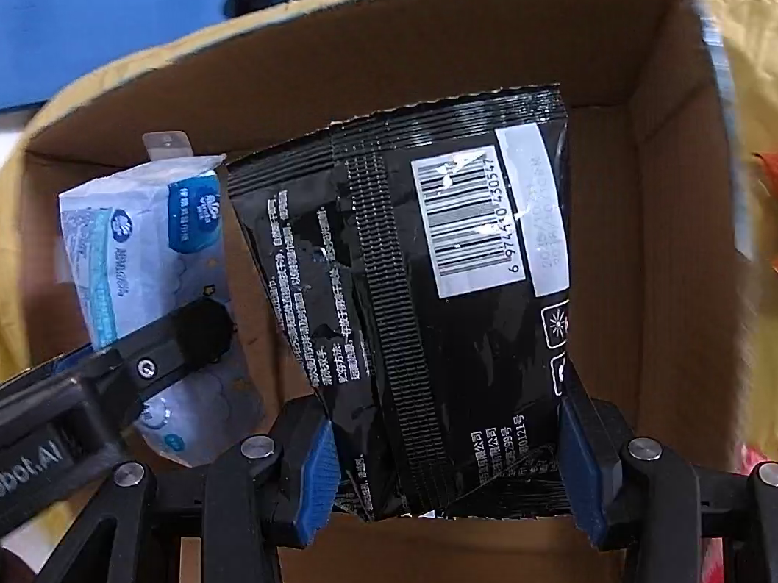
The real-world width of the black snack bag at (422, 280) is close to 6.2 centimetres.
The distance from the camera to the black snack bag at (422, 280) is 9.1 centimetres.
